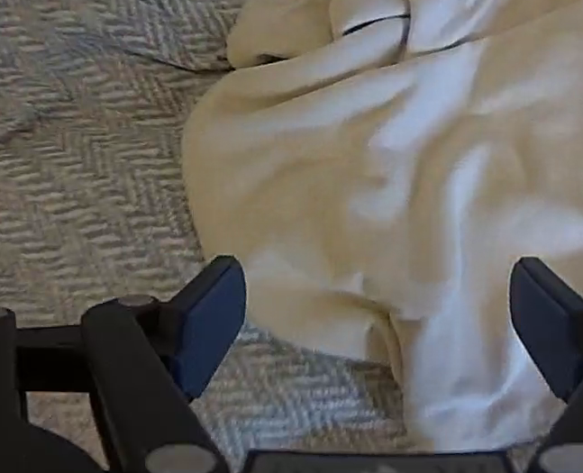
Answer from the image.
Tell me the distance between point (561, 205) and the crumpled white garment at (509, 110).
0.050 m.

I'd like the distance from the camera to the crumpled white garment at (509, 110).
0.287 m.

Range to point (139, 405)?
0.078 m.

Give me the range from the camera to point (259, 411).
0.291 m.

